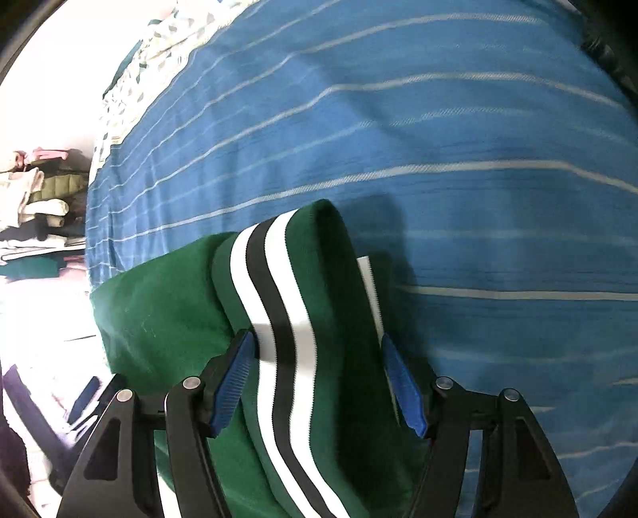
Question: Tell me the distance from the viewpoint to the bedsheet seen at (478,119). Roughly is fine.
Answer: 96 mm.

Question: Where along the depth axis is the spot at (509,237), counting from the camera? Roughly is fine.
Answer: 100 mm.

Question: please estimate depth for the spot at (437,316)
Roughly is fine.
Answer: 124 mm.

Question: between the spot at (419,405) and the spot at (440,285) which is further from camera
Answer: The spot at (440,285).

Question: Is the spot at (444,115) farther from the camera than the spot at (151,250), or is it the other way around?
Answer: The spot at (151,250).

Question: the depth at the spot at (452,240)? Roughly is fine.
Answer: 117 mm.

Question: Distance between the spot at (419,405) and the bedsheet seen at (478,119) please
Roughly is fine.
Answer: 145 mm.

